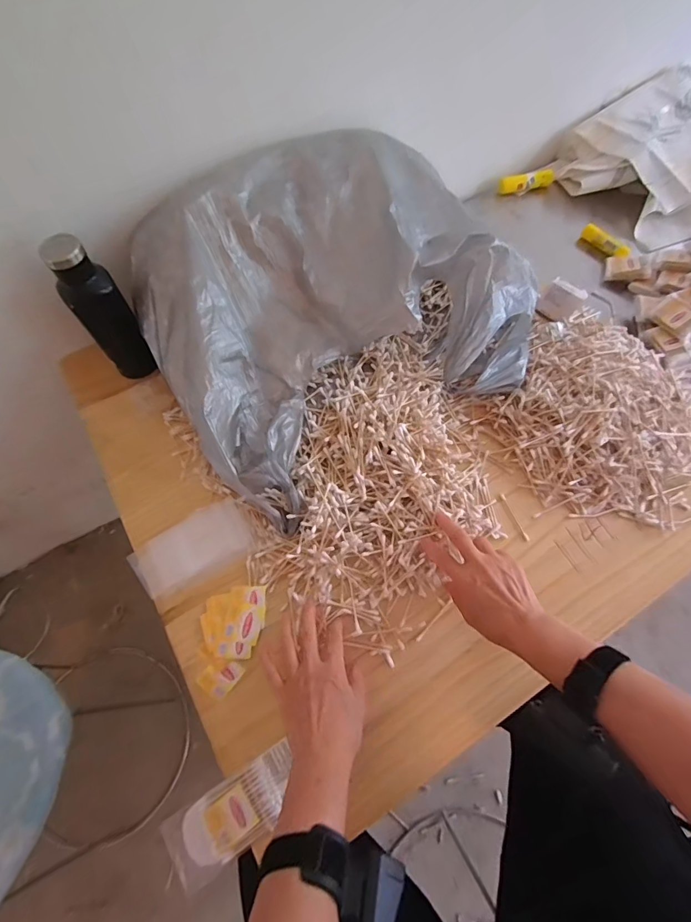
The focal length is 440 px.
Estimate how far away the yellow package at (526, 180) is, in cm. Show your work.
Edges: (497, 189), (555, 177)
True span ≈ 12.5 cm
Span in the image = √((555 - 497)² + (189 - 177)²) = 59 px
Depth = focal length · true span / span in the image = 440 · 12.5 / 59 = 93.2 cm
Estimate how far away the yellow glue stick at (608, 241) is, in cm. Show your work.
Edges: (584, 227), (630, 255)
True span ≈ 10.3 cm
Span in the image = √((630 - 584)² + (255 - 227)²) = 54 px
Depth = focal length · true span / span in the image = 440 · 10.3 / 54 = 83.9 cm
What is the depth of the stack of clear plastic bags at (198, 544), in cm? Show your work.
Edges: (138, 578), (246, 519)
True span ≈ 15.8 cm
Span in the image = √((246 - 138)² + (578 - 519)²) = 123 px
Depth = focal length · true span / span in the image = 440 · 15.8 / 123 = 56.5 cm
